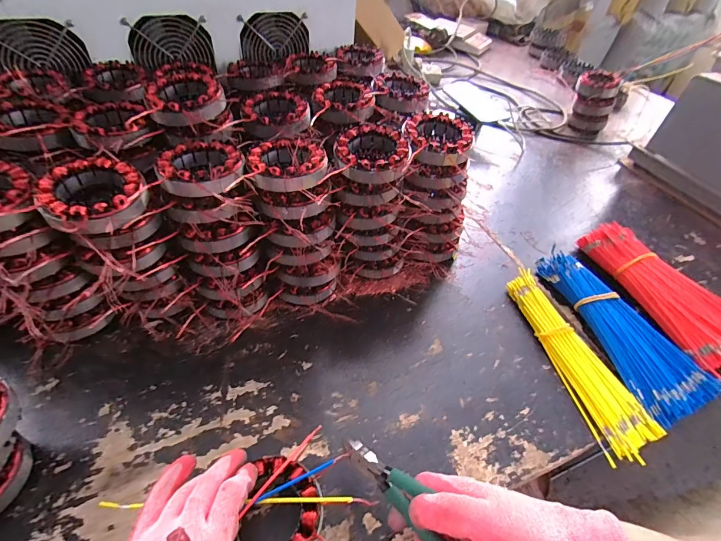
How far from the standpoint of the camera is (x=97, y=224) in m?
0.34

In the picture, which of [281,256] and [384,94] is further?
[384,94]

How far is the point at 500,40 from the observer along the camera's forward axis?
4.569 feet

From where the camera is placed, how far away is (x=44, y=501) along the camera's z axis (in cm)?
32.7

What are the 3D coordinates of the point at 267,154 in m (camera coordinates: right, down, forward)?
(-0.105, -0.131, 0.428)

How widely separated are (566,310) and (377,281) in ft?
0.86

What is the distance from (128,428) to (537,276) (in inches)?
21.53

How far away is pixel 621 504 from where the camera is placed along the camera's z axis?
49.2 centimetres

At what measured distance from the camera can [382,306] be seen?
0.51 m

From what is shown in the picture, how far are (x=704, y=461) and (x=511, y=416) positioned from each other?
34.21 inches

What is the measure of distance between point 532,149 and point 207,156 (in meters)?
0.71

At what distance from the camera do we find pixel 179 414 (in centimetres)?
39.1

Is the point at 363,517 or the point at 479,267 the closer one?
the point at 363,517

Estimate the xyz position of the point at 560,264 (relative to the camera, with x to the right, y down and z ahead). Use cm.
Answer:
(28.6, -0.8, 54.2)

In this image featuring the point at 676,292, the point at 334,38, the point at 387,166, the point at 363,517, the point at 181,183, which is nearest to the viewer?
the point at 363,517

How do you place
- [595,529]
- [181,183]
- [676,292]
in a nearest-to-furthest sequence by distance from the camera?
[595,529]
[181,183]
[676,292]

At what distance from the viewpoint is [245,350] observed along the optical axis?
450 mm

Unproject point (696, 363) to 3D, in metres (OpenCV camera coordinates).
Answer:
(0.401, 0.112, 0.453)

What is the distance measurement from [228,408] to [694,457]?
110.8 cm

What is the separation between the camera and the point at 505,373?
0.45m

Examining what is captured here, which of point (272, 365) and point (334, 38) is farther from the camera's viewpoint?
point (334, 38)

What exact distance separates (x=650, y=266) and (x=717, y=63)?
533mm

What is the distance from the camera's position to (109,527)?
31.9 cm
